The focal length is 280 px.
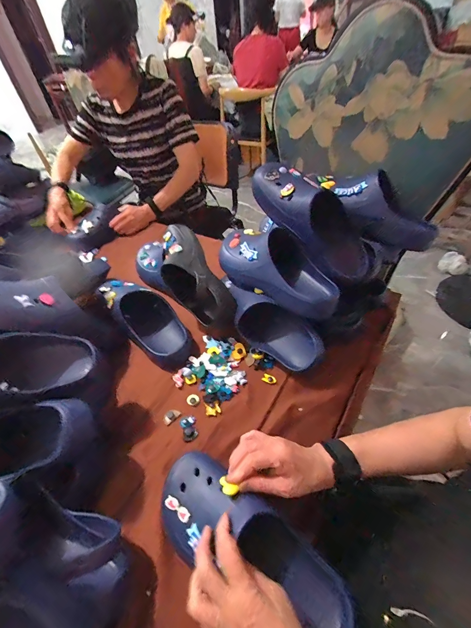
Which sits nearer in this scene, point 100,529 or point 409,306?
point 100,529

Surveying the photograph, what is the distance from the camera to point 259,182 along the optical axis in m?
0.560

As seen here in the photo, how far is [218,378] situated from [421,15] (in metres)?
0.682

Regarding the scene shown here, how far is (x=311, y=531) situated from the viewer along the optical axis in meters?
0.344

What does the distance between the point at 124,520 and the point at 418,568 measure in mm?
371

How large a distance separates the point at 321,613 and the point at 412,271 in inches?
65.36

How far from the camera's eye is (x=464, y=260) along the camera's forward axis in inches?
57.85

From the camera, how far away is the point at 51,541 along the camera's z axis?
36.5 centimetres

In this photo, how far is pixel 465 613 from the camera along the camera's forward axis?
0.911ft

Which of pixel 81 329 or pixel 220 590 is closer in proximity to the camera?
pixel 220 590

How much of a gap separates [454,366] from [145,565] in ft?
4.252

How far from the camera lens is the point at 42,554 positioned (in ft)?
1.158

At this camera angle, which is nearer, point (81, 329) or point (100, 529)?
point (100, 529)

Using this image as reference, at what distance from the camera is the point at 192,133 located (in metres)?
0.967

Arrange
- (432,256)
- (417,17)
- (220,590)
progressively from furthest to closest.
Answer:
(432,256), (417,17), (220,590)

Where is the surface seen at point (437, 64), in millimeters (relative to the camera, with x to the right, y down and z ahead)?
(348, -428, 490)

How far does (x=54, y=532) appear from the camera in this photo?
1.218 feet

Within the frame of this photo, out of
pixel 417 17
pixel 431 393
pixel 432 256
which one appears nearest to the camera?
pixel 417 17

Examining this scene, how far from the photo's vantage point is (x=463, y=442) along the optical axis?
0.355 meters

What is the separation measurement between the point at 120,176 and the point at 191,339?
1590 millimetres

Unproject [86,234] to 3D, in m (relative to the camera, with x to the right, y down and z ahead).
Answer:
(-0.483, -0.257, 0.923)

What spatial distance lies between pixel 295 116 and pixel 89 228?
2.256 ft

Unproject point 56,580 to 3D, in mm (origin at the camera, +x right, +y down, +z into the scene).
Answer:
(-216, 322, 344)
